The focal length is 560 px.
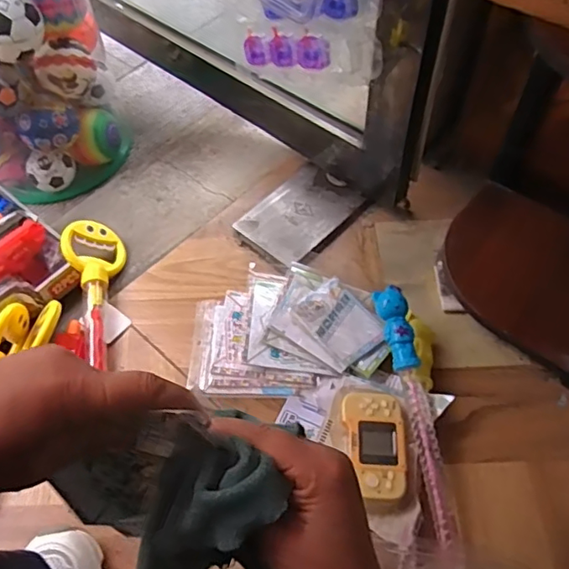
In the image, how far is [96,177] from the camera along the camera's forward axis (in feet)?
3.692

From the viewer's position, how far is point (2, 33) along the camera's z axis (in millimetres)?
815

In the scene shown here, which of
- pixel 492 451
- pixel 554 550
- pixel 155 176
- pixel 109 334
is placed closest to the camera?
pixel 554 550

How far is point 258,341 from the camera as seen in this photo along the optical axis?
773mm

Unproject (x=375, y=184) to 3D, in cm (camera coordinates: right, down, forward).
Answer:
(15.0, -16.6, 93.5)

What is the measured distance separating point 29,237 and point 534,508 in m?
0.778

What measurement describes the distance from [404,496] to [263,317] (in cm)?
29.9

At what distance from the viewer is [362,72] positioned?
73.4 cm

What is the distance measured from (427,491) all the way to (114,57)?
120.0cm

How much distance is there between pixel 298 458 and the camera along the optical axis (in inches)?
11.97

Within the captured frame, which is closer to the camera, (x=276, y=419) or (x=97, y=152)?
(x=276, y=419)

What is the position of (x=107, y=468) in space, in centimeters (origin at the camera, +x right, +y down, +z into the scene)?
(-11.3, 11.7, 35.0)

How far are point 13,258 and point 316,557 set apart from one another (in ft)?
2.348

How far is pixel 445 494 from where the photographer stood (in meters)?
0.652

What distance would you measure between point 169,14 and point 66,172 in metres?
0.592

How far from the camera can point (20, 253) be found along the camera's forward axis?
33.03 inches

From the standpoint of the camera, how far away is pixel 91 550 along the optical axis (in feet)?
2.024

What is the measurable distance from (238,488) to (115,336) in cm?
57.7

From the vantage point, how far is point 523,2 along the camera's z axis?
51.8 centimetres

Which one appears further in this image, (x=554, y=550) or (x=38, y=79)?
(x=38, y=79)

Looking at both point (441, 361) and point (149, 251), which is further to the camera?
point (149, 251)

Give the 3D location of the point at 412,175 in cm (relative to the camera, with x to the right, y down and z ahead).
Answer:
(19.9, -16.9, 88.1)

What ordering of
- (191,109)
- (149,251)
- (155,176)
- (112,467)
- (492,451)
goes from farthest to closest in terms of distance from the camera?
(191,109), (155,176), (149,251), (492,451), (112,467)
